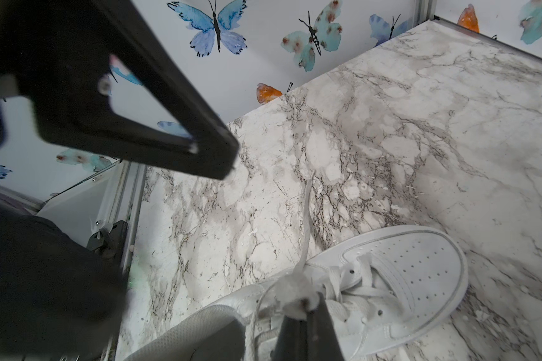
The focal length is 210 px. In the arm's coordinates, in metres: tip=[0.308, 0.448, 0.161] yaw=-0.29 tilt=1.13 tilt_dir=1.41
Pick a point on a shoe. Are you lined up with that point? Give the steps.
Shoe: at (390, 278)
Where the gripper would land if it went straight down: (339, 336)
Error right in the image ≈ 0.050 m
Error up in the image ≈ 0.031 m
Image right, in the arm's axes = (cos(yaw), sin(yaw)) = (cos(-0.29), sin(-0.29)) = (0.958, -0.286)
Image up, in the arm's axes = (-sin(yaw), cos(yaw)) = (0.286, 0.958)
Move = error right · image right + error up · image up = 0.050 · (0.958, -0.286) + 0.031 · (0.286, 0.958) = (0.057, 0.015) m
New position = tip + move = (0.308, 0.448) + (0.057, 0.015) = (0.365, 0.463) m
Distance to move = √(0.057² + 0.015²) = 0.059 m
Lined up (within 0.02 m)? 0.059 ≥ 0.02, so no
